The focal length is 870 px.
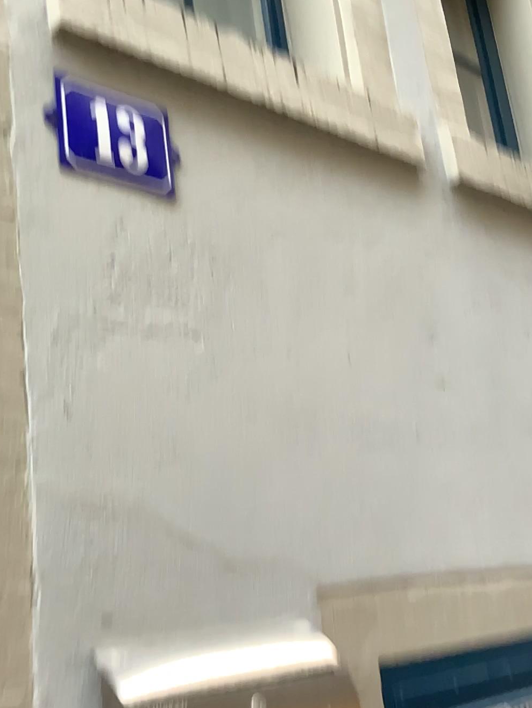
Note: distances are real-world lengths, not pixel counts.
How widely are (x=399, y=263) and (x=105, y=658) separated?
1033 millimetres

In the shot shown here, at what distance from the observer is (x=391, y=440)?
1612mm

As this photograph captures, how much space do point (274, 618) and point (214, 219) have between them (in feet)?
2.17

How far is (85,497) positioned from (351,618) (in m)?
0.52

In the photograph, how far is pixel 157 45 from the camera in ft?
4.81

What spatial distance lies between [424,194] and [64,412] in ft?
3.48

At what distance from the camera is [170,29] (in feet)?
4.96

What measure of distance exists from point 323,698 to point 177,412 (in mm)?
460

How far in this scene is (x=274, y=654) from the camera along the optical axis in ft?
3.92

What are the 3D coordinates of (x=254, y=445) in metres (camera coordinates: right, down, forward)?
(-0.02, 0.15, 1.38)

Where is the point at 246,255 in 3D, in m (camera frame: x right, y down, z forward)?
(-0.03, -0.17, 1.50)

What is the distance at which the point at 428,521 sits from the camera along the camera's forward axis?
162cm

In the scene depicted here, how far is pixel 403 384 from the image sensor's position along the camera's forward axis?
169cm

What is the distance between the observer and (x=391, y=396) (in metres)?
1.65

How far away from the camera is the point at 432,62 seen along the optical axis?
2.15 meters

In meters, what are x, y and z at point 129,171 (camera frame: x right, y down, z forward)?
(-0.21, -0.29, 1.37)

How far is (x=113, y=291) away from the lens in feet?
4.24

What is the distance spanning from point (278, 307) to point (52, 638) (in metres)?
0.69
